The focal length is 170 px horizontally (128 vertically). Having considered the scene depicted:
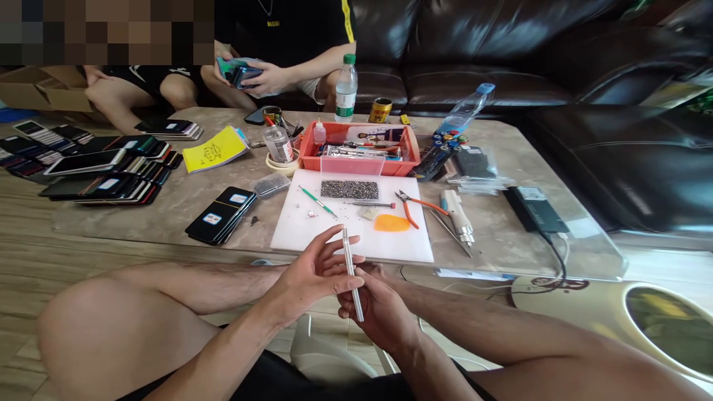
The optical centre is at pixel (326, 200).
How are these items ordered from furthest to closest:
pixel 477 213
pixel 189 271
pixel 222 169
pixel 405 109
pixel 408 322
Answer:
pixel 405 109 > pixel 222 169 > pixel 477 213 > pixel 189 271 > pixel 408 322

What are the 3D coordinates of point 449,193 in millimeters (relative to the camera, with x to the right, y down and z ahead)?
(306, -23, 433)

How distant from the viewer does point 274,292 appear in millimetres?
202

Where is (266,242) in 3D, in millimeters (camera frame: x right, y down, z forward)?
(-133, 122, 381)

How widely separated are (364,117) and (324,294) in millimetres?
744

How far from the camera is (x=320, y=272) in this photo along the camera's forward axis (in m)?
0.263

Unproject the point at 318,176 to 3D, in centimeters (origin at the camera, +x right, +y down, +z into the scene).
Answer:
(-2.2, -8.3, 45.0)

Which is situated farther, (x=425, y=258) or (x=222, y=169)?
(x=222, y=169)

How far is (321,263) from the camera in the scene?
259 millimetres

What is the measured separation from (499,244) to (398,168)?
0.315 meters

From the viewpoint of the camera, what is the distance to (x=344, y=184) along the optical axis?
1.435 ft

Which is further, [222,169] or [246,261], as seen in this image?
[246,261]

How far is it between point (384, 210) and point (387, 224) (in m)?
0.042

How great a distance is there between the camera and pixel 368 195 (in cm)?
42.1

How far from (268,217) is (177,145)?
48.5 cm

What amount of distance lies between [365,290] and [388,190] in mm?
287

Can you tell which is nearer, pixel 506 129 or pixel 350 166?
pixel 350 166

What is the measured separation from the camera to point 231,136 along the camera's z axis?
0.520m

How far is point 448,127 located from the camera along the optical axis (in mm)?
504

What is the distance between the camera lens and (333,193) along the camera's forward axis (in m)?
0.424

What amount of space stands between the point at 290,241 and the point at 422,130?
2.126 feet

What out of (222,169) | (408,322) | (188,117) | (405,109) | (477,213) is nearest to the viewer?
(408,322)

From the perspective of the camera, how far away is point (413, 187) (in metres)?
0.446
